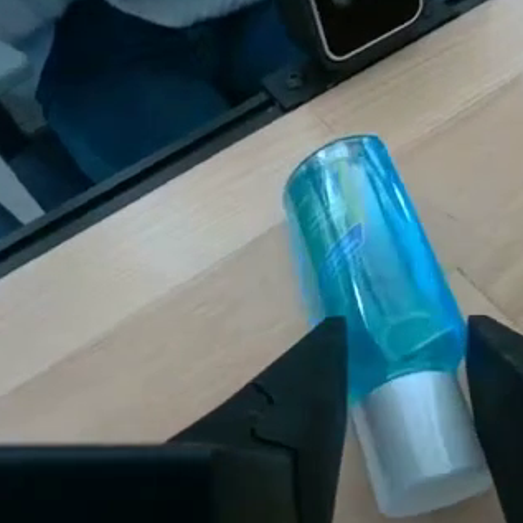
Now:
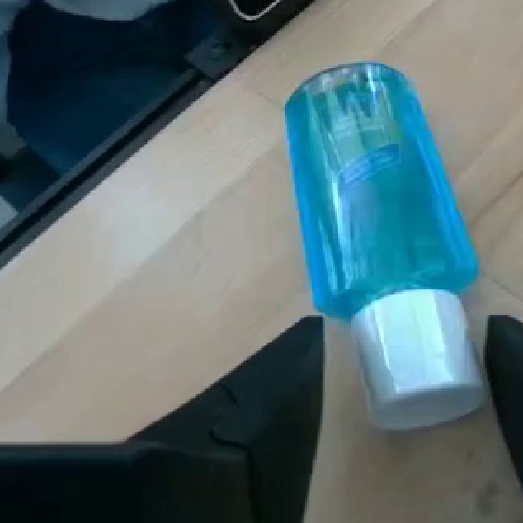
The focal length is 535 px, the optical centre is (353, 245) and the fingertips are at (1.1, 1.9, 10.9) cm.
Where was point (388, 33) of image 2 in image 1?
[467, 98]
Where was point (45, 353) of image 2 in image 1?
[56, 364]
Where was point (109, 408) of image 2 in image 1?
[115, 425]
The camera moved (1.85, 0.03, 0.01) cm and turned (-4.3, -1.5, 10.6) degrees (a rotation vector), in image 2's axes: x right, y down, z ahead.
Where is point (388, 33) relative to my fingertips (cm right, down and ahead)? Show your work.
Same point in image 1: (467, 98)
Lens distortion: small
Corrected for the turn = (467, 98) rotated by (4.3, 1.5, -10.6) degrees = (451, 33)
Disparity in x = 451 - 388 = 63 px
Pixels from centre = 451 - 353 = 98 px
Depth = (focal length × move right - pixels from centre × move ahead) / disparity = (535 × 1.85 - 98 × 0.01) / 63 = (989.75 - 0.98) / 63 = 988.77 / 63 = 15.7 cm
Right of the camera = (x - centre x) × depth / focal length = (388 - 353) × 15.7 / 535 = 1.0 cm
Down from the camera = (y - centre y) × depth / focal length = (33 - 245) × 15.7 / 535 = -6.2 cm
From the fingertips = (right, down, depth) - fingertips = (1.0, -6.2, 15.7) - (1.1, 1.9, 10.9) = (-0.1, -8.1, 4.8) cm
Between the fingers? no
